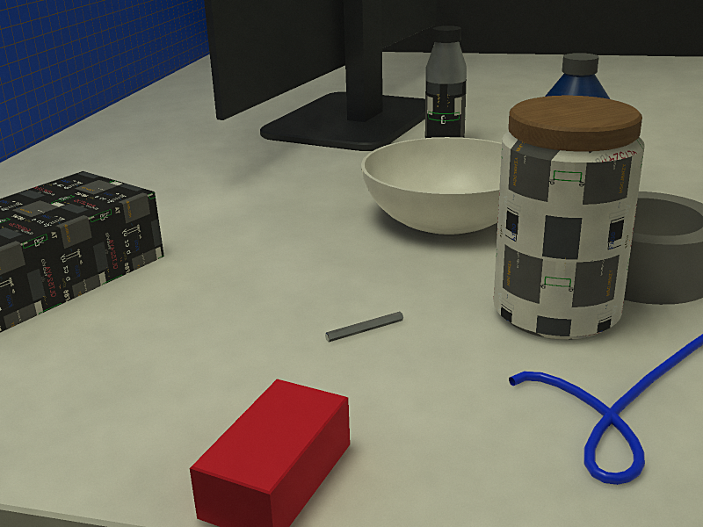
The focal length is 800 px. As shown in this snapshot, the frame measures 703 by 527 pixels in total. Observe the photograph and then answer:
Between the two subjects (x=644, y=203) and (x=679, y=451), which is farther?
(x=644, y=203)

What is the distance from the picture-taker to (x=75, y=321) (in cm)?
58.4

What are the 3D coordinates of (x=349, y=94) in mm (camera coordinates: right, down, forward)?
(-3, -212, 997)

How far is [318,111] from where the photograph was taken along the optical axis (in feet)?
3.459

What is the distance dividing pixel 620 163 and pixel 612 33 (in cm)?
97.1

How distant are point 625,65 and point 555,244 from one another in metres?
0.905

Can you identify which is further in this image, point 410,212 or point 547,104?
point 410,212

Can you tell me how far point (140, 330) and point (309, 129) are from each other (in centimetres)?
47.4

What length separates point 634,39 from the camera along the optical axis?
1351mm

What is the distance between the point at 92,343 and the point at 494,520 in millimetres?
307

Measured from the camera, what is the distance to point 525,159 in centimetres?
49.8

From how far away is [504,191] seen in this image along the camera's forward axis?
1.727 ft

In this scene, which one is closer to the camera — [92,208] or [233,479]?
[233,479]

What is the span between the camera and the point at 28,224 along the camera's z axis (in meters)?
0.598

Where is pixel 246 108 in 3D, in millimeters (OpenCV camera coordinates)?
(-106, -157, 807)

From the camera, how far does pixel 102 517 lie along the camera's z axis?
40.2 centimetres

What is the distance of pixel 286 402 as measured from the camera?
42.8cm
